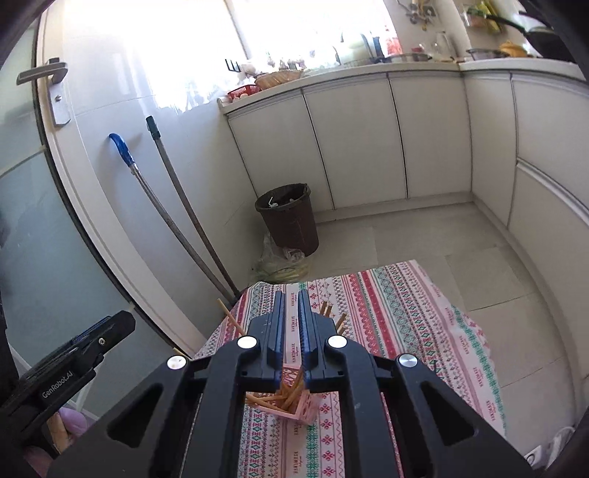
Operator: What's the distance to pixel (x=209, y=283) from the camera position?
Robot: Close to 76.4 centimeters.
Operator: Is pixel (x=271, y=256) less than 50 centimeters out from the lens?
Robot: no
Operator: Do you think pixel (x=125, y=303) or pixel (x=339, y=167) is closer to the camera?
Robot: The nearer one is pixel (x=125, y=303).
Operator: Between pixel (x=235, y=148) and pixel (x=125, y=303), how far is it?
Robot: Roughly 93.8 centimeters.
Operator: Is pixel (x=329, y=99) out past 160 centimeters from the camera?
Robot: no
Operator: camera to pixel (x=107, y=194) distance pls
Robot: About 41.2 centimeters.
